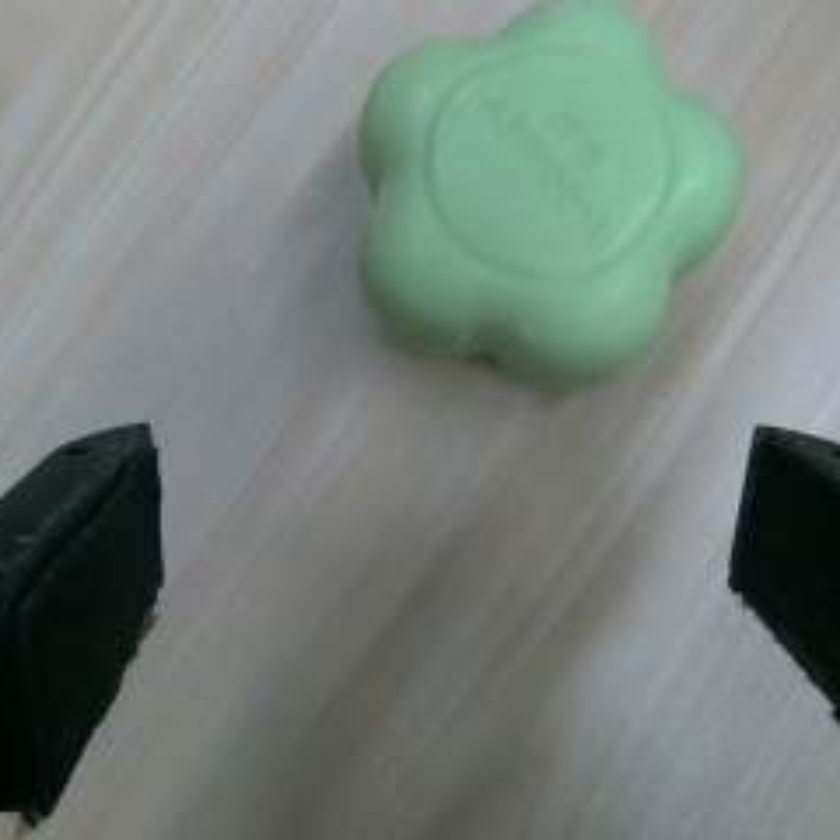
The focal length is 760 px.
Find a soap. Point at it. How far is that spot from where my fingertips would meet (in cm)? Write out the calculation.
Where the fingertips would meet: pixel (446, 470), depth ≈ 11.4 cm
Soap: pixel (551, 183), depth ≈ 11.8 cm
Ahead = object depth - fingertip depth = 11.8 - 11.4 = 0.4 cm
Right of the fingertips ≈ 1.7 cm
Down from the fingertips ≈ -4.4 cm
Distance = sqrt(ahead^2 + right^2 + down^2) = sqrt(0.4^2 + 1.7^2 + (-4.4)^2) = 4.7 cm
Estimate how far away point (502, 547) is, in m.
0.147
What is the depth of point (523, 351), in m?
0.123
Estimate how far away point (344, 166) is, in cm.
15.7
